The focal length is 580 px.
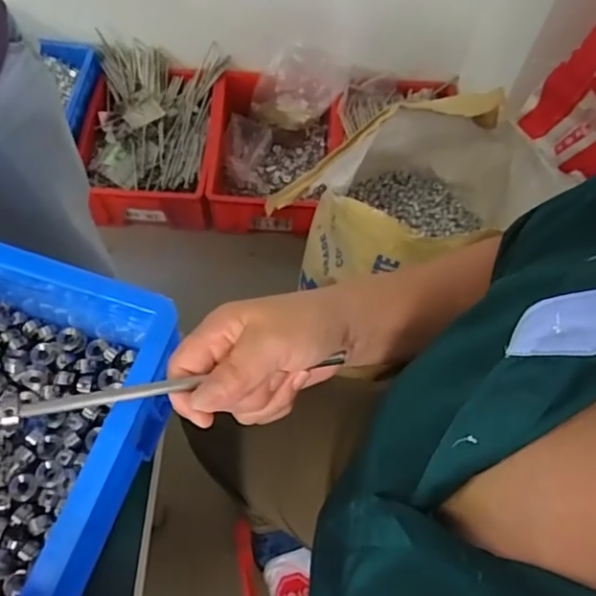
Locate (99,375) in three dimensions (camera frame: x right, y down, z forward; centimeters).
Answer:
(-16.2, 6.3, 46.9)

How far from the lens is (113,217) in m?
1.413

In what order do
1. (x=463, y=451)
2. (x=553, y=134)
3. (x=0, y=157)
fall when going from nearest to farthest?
(x=463, y=451)
(x=0, y=157)
(x=553, y=134)

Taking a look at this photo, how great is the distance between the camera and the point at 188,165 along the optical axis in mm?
1355

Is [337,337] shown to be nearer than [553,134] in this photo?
Yes

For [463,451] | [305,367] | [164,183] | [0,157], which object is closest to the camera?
[463,451]

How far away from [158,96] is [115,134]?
0.502ft

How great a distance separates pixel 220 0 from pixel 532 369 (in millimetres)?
1528

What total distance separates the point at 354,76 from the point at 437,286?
3.774ft

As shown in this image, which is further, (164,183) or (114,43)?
(114,43)

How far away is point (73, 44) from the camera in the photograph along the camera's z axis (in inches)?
59.06

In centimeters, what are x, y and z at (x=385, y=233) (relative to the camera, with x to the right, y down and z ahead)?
(12.3, -9.1, 80.7)

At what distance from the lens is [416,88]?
1.435 metres

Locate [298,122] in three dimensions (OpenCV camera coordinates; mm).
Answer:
(1, -457, 1496)

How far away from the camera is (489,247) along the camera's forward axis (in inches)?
18.01

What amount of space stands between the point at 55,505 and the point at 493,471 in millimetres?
321

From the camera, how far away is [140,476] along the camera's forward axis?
1.455 ft

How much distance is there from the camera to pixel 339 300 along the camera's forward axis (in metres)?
0.375

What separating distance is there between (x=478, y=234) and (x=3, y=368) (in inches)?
23.73

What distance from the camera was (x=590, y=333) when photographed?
0.721 feet

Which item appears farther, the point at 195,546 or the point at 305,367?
the point at 195,546

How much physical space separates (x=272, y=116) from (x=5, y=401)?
1319 millimetres

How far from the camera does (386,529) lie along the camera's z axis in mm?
285
